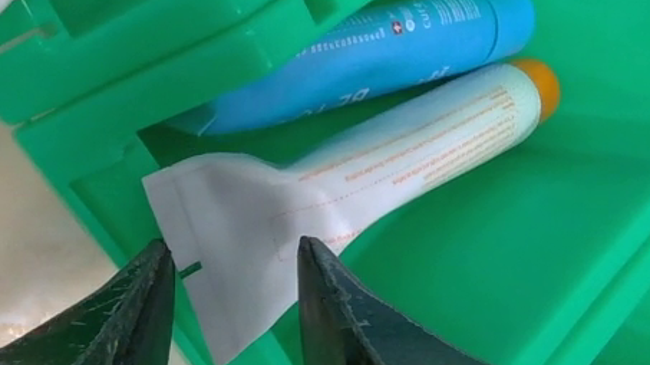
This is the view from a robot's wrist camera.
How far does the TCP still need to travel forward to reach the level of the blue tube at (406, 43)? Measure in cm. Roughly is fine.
7 cm
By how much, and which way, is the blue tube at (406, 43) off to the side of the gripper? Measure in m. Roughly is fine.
Right by 0.05 m
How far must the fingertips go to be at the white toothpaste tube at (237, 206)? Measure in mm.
14 mm
